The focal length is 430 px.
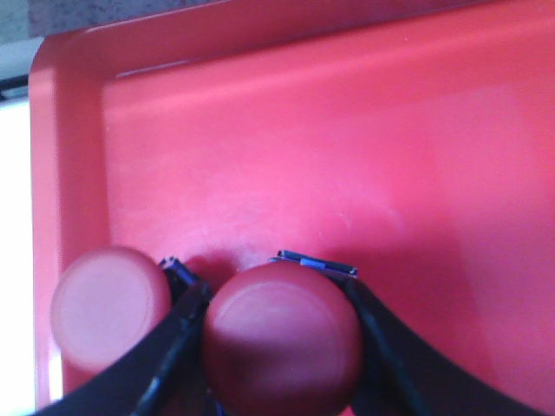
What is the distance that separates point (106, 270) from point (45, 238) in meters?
0.07

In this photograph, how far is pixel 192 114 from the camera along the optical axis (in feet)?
0.77

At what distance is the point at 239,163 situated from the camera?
0.22 meters

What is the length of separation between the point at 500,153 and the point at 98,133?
0.21 metres

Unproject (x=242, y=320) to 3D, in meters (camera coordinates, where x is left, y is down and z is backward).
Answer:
(0.007, 0.026, -0.090)

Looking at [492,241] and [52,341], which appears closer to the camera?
[52,341]

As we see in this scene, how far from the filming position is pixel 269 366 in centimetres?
8.6

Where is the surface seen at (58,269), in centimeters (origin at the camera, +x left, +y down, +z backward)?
(9.5, 3.1, -19.0)

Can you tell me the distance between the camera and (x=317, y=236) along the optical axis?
21.2cm

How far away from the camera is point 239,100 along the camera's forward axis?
0.765ft

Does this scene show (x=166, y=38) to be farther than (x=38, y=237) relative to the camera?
Yes

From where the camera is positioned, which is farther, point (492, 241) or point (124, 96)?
point (124, 96)

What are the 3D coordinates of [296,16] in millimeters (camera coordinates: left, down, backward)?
(-11, -93, -218)

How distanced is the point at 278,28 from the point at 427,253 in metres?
0.14

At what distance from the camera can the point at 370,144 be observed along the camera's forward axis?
0.723 feet

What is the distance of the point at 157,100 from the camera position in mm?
238

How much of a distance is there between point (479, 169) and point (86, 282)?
18.2 cm

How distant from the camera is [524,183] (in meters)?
0.21

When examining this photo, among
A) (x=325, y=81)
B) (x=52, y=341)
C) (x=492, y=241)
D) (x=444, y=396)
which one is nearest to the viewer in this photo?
(x=444, y=396)

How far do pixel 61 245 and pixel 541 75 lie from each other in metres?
0.25

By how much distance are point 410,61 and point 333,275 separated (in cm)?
12.7

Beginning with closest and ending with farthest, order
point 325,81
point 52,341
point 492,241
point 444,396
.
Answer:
point 444,396 → point 52,341 → point 492,241 → point 325,81

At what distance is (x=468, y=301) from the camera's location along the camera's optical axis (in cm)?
19.8
